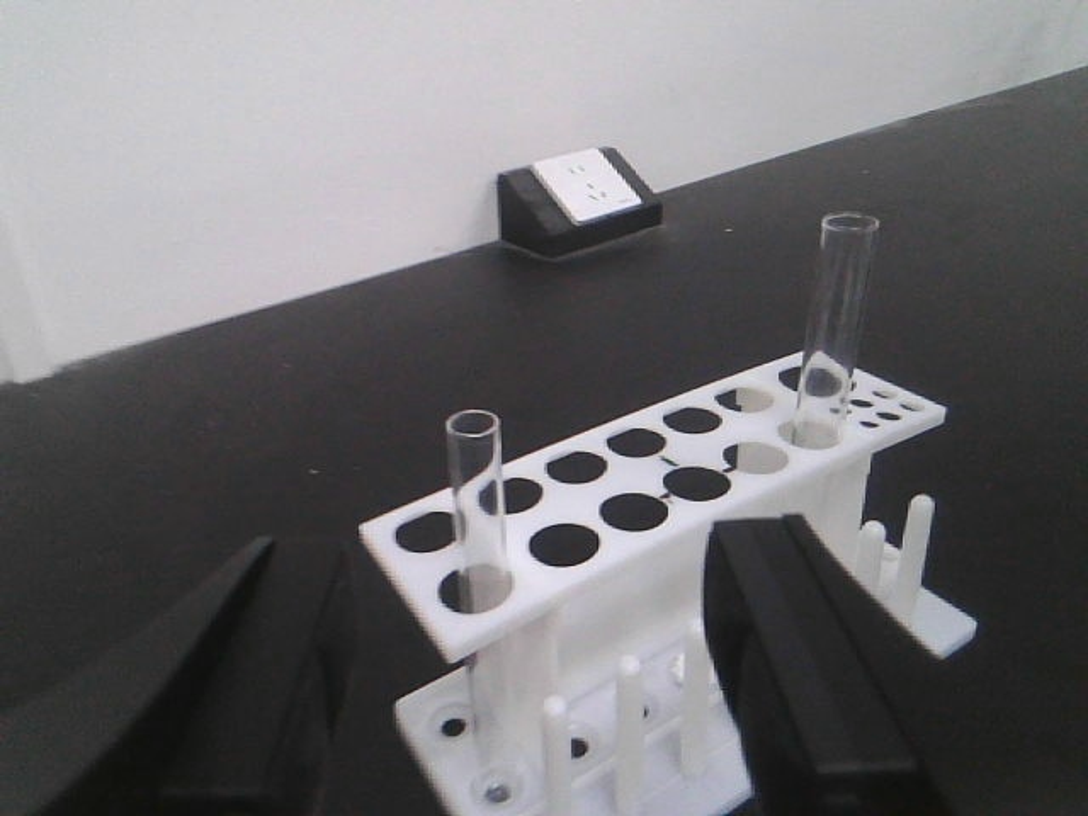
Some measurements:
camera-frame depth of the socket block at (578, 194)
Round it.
It's roughly 32in from the lens.

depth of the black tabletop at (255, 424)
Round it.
It's roughly 22in from the lens.

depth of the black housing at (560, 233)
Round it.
It's roughly 31in from the lens.

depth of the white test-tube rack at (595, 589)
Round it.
It's roughly 10in from the lens.

